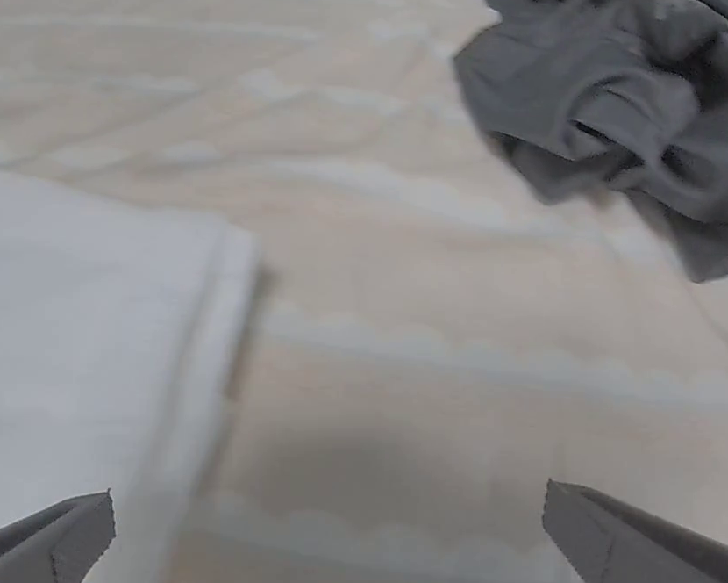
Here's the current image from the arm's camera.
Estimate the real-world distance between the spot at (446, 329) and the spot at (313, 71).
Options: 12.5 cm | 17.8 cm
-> 17.8 cm
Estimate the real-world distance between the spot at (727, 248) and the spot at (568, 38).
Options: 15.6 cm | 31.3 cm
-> 15.6 cm
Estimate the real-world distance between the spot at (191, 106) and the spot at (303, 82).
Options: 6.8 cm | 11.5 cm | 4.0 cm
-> 6.8 cm
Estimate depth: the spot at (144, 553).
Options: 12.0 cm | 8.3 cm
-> 12.0 cm
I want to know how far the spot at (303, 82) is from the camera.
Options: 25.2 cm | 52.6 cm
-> 25.2 cm
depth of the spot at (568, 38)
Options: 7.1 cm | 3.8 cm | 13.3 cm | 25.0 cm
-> 25.0 cm
